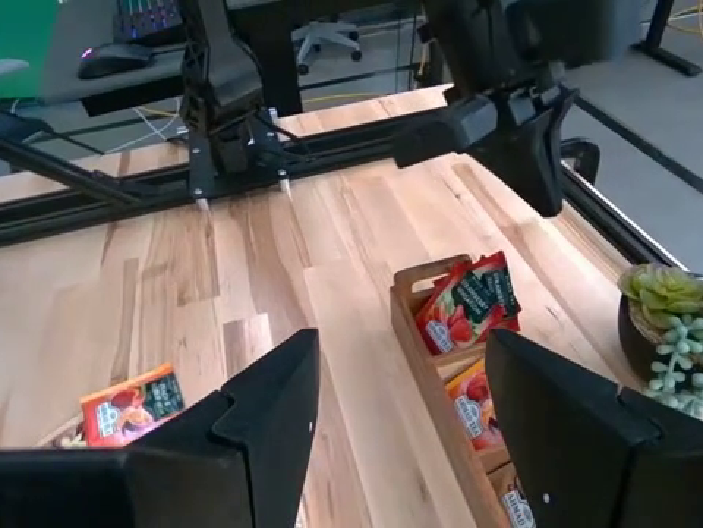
1. Can you tell how far the spot at [46, 260] is from the camera? Give it in inches. Use a full sentence.
The range from the camera to the spot at [46, 260] is 22.1 in.
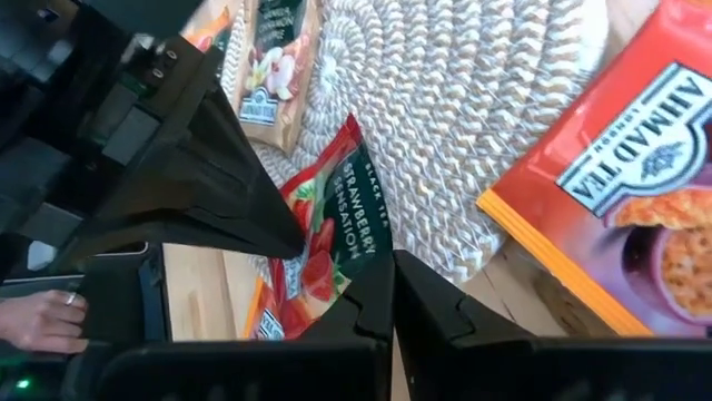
2. Can you tell how far the spot at [660, 322] is from the camera? Give it in inches. Use a full sentence.
The range from the camera to the spot at [660, 322] is 2.8 in.
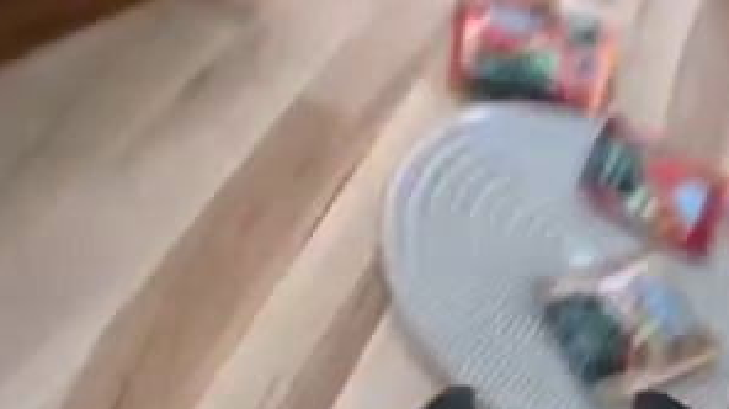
3. Can you tell how far the spot at [666, 264] is from the camera? Give it in inches. Use a full sentence.
The range from the camera to the spot at [666, 264] is 15.1 in.
